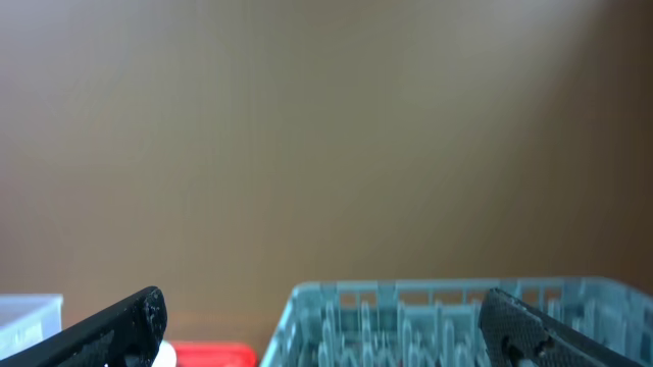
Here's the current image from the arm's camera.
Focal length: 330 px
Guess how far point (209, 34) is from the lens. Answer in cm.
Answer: about 61.4 cm
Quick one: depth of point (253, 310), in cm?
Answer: about 66.8 cm
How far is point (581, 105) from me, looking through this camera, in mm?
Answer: about 571 mm
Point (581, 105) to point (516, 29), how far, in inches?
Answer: about 6.9 in
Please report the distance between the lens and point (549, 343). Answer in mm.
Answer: about 68 mm
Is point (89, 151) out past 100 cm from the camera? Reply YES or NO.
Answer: NO
